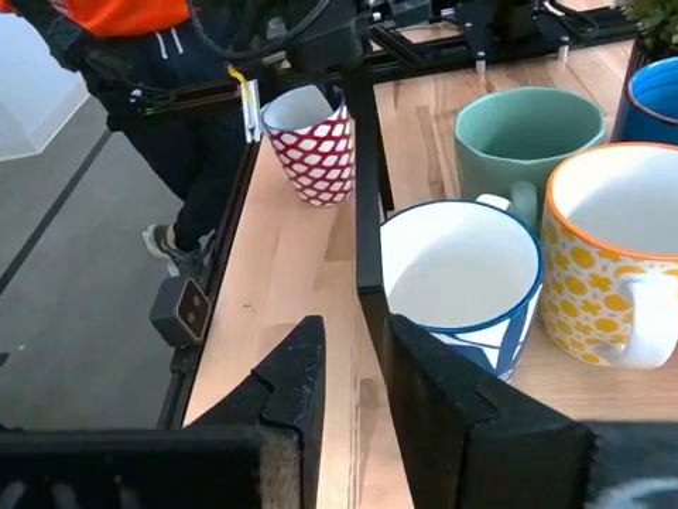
> How do point (136,366) and point (144,95) compare, which is closer to the camera? Tell me briefly.
Point (144,95) is nearer.
> How far apart are point (329,119) and point (493,116) in real space, point to point? Tell me briefly.
About 0.159 m apart.
> Please report the distance between the lens and point (154,115). Tell me briefly.
Looks like 0.750 m.
> How far from the camera would you say point (158,74) is? Tell me briefly.
Estimated at 0.777 m.
> Give the 3D distance separating point (154,115) and point (158,74). Tell me briefly.
About 0.084 m apart.
